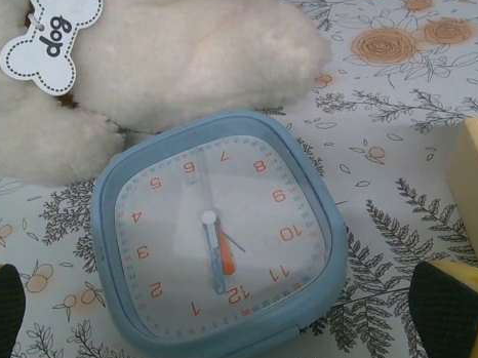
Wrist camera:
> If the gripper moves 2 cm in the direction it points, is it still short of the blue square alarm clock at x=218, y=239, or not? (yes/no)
yes
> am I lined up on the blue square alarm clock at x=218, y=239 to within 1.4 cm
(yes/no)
no
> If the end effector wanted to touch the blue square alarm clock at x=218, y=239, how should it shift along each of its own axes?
right 0.2 cm / down 3.1 cm / forward 5.2 cm
